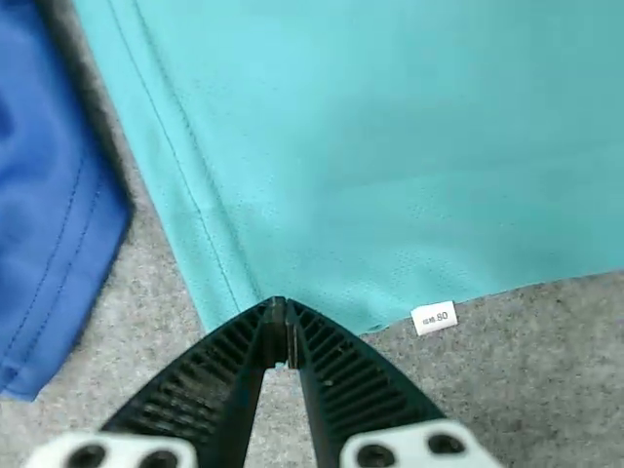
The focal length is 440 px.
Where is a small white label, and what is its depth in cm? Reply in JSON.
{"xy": [434, 319], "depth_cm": 15.7}
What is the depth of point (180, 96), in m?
0.132
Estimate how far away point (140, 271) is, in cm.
15.3
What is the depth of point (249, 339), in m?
0.108
